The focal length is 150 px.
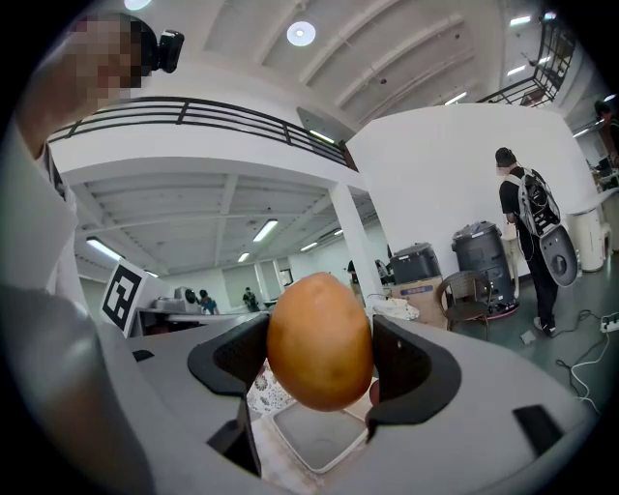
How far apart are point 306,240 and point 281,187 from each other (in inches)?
137.12

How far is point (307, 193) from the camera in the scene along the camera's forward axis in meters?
2.577

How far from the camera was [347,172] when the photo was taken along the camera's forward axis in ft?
7.690

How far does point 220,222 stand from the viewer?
2.343 metres

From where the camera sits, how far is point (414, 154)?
6.122ft

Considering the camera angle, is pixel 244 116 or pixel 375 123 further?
pixel 375 123

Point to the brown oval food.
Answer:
[319,330]

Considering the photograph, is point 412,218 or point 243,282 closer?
point 412,218

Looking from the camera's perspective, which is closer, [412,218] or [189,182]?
[189,182]

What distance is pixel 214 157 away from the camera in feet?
3.292

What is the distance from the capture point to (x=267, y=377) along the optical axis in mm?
663

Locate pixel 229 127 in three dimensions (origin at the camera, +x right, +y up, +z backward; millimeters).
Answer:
(-1039, 1458, -1353)

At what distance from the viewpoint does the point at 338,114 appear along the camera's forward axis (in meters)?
3.510

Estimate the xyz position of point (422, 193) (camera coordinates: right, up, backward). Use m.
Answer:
(1.685, 0.811, -1.914)

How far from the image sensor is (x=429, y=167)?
1.742 metres

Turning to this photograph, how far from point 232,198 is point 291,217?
1.635m

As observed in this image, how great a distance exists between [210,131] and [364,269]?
7.720 feet

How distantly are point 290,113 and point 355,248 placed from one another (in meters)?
3.014
